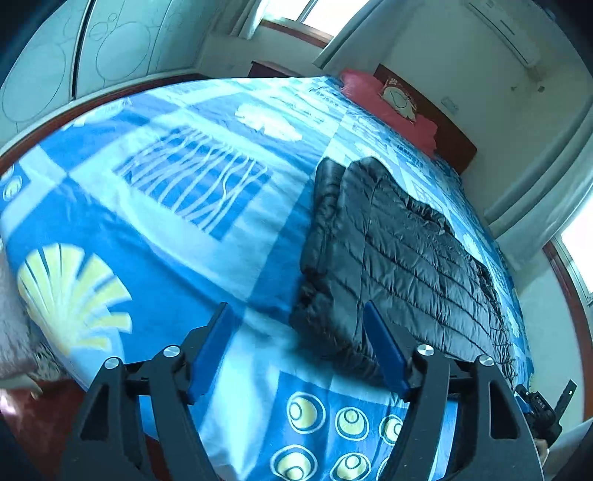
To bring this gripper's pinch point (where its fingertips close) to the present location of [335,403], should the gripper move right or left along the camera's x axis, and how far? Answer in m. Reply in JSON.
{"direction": "right", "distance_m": 0.029}

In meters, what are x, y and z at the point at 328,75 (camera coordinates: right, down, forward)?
(0.220, -1.391, 1.430)

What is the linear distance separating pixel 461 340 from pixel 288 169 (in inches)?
13.18

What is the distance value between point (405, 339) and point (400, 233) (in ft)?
0.682

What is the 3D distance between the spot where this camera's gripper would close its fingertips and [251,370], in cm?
7.0

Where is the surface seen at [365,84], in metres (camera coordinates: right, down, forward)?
(0.448, -1.140, 1.236)

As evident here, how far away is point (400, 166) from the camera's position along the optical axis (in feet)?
2.323

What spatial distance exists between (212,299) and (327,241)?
0.110 metres

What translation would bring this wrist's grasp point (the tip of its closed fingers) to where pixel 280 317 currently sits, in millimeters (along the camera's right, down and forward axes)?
(-18, 26, 55)

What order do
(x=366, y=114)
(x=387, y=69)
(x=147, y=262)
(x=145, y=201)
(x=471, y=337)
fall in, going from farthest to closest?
(x=387, y=69)
(x=366, y=114)
(x=471, y=337)
(x=145, y=201)
(x=147, y=262)

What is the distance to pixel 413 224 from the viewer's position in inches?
11.90

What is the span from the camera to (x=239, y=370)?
0.467 ft

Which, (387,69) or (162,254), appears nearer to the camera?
(162,254)

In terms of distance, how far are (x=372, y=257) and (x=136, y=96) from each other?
472 mm

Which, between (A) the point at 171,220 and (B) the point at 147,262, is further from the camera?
(A) the point at 171,220

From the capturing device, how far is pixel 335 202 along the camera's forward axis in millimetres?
243

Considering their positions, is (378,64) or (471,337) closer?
(471,337)

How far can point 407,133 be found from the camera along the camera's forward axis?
128.4 centimetres

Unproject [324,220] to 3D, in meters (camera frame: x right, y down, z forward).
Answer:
(0.023, -0.026, 0.221)

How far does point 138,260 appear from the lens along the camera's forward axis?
0.483 feet

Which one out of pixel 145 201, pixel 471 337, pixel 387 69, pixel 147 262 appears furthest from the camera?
pixel 387 69

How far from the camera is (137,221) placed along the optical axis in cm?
16.3

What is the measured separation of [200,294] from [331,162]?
0.247m

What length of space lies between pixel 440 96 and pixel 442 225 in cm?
185.3

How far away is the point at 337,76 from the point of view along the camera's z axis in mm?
1430

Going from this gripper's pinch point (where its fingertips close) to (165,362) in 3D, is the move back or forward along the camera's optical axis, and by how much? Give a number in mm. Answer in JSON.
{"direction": "back", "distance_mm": 70}

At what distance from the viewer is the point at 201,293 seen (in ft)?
0.533
